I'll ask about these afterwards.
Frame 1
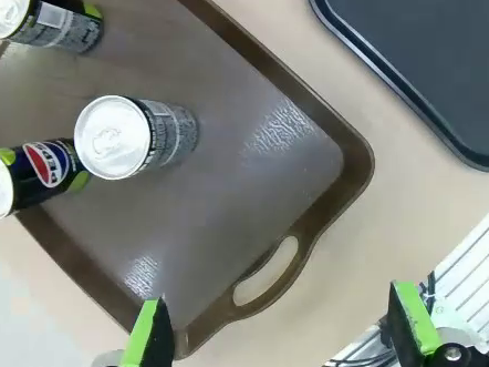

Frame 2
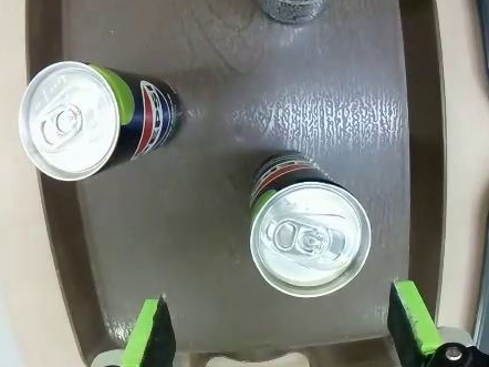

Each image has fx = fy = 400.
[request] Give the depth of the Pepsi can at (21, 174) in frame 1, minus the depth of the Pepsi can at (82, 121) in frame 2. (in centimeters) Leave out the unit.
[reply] 11
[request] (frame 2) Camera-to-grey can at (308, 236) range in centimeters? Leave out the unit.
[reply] 16
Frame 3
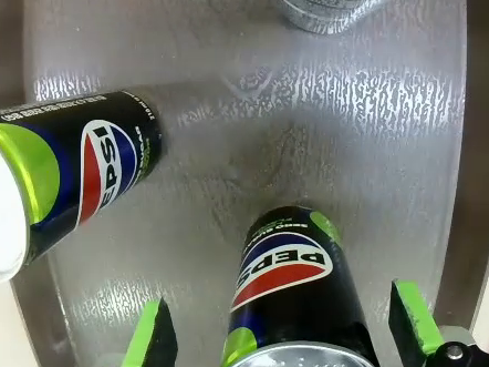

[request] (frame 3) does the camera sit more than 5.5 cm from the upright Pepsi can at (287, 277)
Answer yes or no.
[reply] yes
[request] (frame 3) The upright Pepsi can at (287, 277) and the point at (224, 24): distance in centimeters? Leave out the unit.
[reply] 13
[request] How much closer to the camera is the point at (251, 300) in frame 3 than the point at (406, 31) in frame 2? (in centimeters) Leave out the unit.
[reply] 12
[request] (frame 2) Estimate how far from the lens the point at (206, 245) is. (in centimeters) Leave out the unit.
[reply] 29
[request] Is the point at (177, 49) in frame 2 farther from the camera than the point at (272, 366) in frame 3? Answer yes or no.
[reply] yes
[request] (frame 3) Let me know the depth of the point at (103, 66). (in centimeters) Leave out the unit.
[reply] 20
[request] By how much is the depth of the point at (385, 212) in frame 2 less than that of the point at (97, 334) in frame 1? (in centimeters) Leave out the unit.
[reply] 13
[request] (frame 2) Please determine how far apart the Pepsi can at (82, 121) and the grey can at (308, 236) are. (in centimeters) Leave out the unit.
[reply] 11
